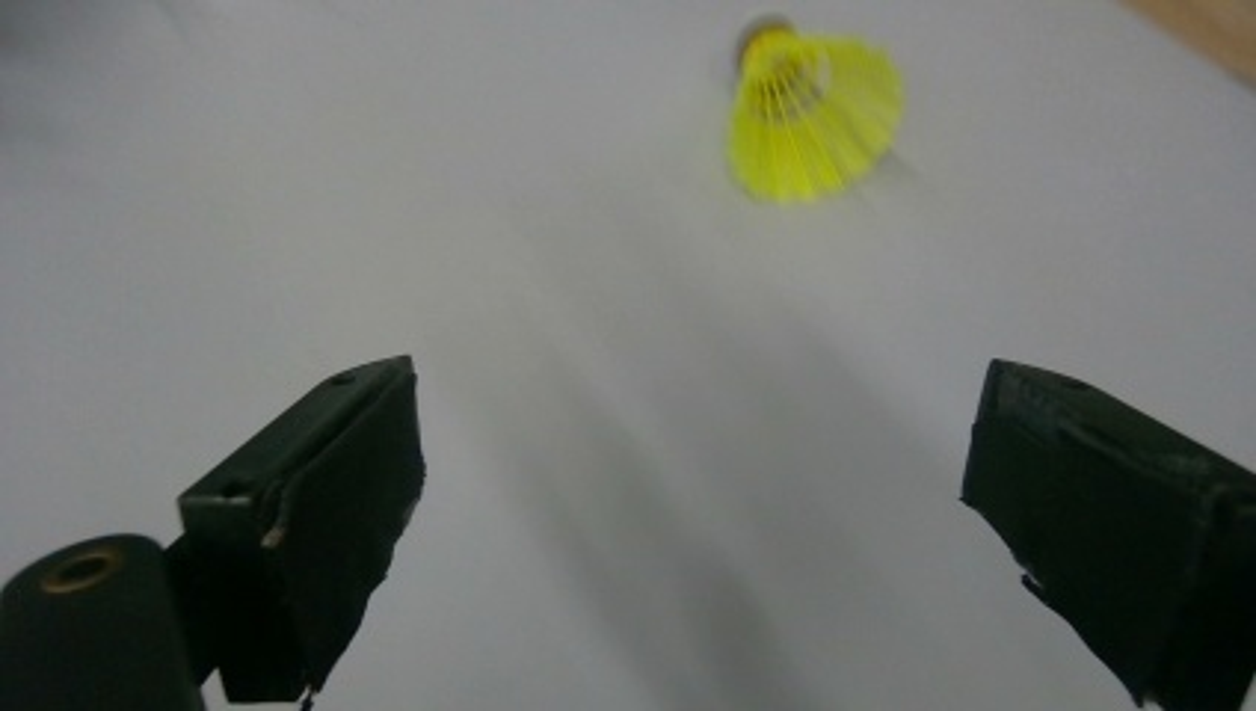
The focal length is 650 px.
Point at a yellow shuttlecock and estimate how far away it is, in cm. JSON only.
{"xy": [819, 111], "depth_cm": 25.2}
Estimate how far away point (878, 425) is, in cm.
21.7
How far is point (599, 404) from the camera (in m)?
0.221
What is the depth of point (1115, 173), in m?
0.262
